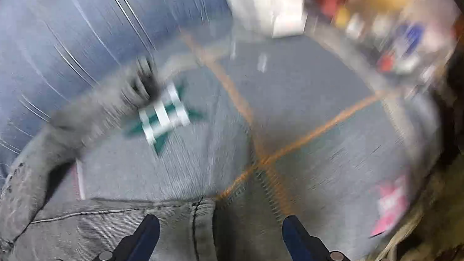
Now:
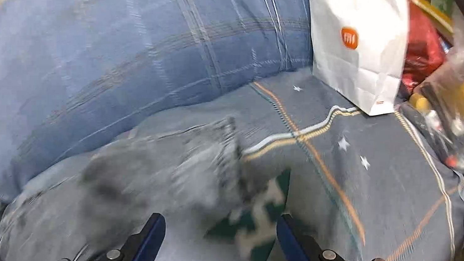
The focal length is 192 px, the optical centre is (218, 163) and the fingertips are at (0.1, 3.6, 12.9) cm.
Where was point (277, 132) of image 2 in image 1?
[183, 62]
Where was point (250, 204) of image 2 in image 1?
[151, 104]
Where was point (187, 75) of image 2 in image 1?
[122, 41]
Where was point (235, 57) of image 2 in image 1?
[159, 20]
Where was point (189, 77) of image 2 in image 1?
[124, 42]
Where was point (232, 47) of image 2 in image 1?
[154, 12]
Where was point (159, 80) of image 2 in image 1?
[101, 50]
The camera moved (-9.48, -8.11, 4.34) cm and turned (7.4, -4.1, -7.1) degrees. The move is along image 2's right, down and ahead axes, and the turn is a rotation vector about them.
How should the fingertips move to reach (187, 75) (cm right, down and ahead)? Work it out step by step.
In image 1: (122, 41)
Lens distortion: too large to triangulate
Depth by eye ≈ 29.4 cm
Right of the camera ≈ -5.3 cm
Down from the camera ≈ -14.8 cm
Offset = (right, down, depth) − fingertips = (-5.3, -14.8, 29.4) − (0.1, 3.6, 12.9) = (-5.4, -18.4, 16.5) cm
Between the fingers? no
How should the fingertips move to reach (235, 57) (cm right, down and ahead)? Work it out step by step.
In image 1: (159, 20)
Lens distortion: too large to triangulate
Depth by eye ≈ 28.2 cm
Right of the camera ≈ 2.9 cm
Down from the camera ≈ -17.6 cm
Offset = (right, down, depth) − fingertips = (2.9, -17.6, 28.2) − (0.1, 3.6, 12.9) = (2.8, -21.2, 15.3) cm
Between the fingers? no
